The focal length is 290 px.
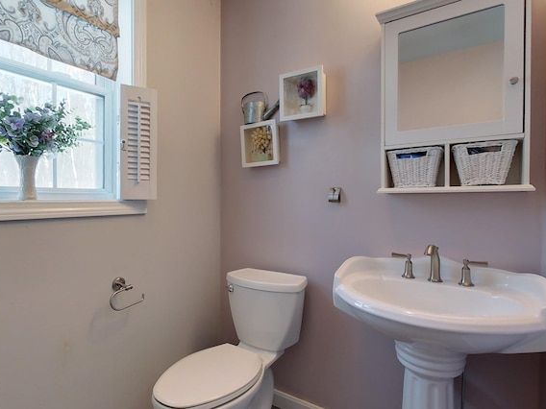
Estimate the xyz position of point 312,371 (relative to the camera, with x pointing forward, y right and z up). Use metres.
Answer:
(1.53, 0.21, -0.87)

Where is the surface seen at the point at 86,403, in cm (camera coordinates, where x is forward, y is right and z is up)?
(119, -75, -80)

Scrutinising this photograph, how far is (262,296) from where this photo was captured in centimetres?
142

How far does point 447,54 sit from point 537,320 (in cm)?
98

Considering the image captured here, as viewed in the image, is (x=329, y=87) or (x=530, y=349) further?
(x=329, y=87)

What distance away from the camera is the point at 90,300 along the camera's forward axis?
121 cm

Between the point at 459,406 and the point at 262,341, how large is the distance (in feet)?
2.85

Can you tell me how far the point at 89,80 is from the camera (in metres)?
1.32

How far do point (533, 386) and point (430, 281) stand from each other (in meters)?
0.52

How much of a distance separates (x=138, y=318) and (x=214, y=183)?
83 centimetres

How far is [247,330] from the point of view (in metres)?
1.49

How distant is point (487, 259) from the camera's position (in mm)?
1130

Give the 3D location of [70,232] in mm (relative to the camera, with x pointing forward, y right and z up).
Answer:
(1151, -783, -110)

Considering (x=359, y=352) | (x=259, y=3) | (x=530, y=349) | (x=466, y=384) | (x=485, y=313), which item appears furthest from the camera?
(x=259, y=3)

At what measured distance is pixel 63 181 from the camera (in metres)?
1.24

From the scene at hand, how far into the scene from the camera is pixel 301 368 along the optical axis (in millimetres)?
1573

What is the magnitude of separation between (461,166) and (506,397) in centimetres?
90

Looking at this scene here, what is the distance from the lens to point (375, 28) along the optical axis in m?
1.33

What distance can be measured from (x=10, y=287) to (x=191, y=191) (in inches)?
33.6

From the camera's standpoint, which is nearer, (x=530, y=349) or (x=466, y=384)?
(x=530, y=349)

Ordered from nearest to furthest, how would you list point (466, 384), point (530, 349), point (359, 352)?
point (530, 349) < point (466, 384) < point (359, 352)

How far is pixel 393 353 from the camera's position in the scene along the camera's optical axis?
1307mm

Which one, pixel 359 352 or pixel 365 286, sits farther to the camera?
pixel 359 352
